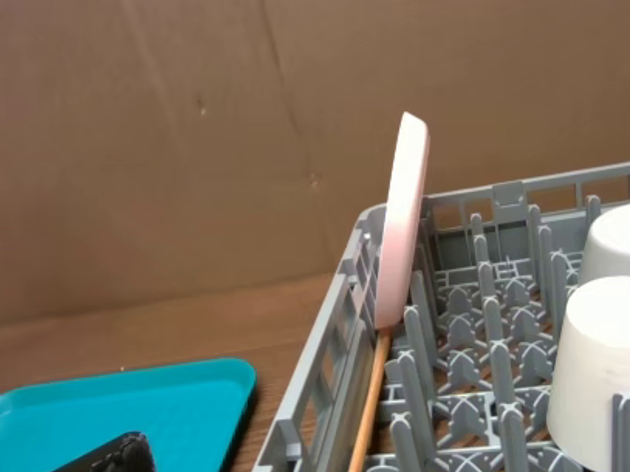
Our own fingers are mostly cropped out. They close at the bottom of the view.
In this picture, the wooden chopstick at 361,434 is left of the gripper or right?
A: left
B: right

A

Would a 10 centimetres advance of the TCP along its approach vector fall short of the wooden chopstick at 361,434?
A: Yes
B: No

A

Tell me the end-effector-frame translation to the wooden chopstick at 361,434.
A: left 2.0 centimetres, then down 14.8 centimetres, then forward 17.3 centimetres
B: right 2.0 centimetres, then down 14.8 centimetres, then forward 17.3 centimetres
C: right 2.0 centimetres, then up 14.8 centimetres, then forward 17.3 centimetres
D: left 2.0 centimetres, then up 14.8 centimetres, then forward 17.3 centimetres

A

